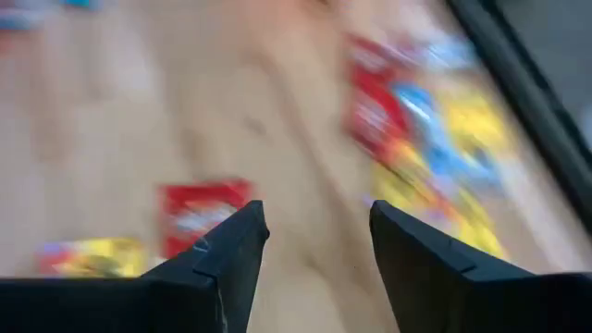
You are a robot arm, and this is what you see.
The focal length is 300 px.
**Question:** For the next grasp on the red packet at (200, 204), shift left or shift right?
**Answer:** left

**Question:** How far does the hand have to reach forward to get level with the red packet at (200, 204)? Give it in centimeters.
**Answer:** 15.5 centimeters

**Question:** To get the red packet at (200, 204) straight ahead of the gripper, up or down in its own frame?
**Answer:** down

